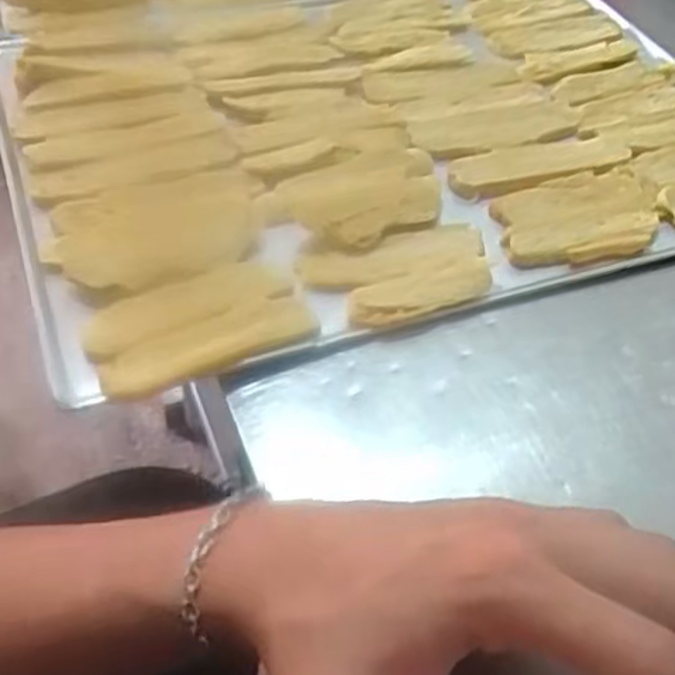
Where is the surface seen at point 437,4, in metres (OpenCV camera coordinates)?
(0.073, -0.244, 0.635)

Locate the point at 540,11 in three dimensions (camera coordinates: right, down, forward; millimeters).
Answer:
(149, -240, 634)

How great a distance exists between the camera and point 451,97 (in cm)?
55.4

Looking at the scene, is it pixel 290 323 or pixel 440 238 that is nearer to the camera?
pixel 290 323

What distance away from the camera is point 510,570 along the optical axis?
263 mm

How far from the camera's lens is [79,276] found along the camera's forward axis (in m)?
0.425

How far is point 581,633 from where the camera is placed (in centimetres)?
25.3

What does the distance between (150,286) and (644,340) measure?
242 mm

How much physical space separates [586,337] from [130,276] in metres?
0.224

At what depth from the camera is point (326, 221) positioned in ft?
1.520

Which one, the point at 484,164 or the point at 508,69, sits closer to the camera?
the point at 484,164

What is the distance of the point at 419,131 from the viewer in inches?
20.82

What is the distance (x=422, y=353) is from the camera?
418 mm

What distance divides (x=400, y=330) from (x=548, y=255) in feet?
0.325

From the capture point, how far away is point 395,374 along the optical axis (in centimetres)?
40.9

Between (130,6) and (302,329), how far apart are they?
0.326 metres

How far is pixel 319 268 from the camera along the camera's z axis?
0.448 m

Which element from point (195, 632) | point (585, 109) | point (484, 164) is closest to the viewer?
point (195, 632)

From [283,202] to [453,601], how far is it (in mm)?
272

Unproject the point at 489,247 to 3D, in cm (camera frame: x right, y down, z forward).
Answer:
(8.0, -4.7, 45.9)

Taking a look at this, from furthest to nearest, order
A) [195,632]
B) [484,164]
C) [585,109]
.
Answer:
[585,109], [484,164], [195,632]

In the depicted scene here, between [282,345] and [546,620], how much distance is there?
0.630ft
